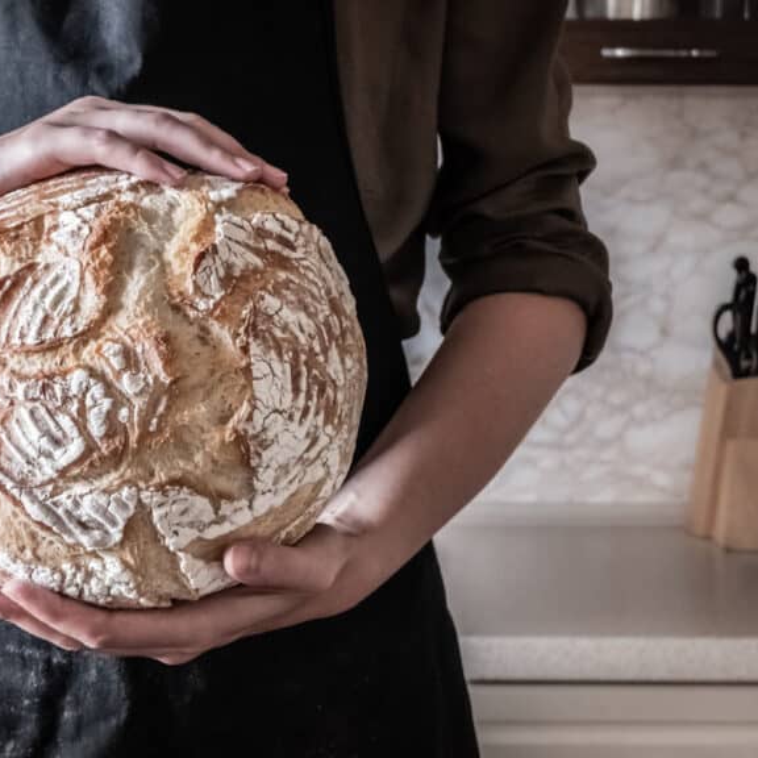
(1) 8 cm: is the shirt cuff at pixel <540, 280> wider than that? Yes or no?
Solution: yes
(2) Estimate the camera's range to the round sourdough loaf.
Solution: 91.2 cm
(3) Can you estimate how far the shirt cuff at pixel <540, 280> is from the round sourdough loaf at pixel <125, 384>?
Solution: 36.3 cm
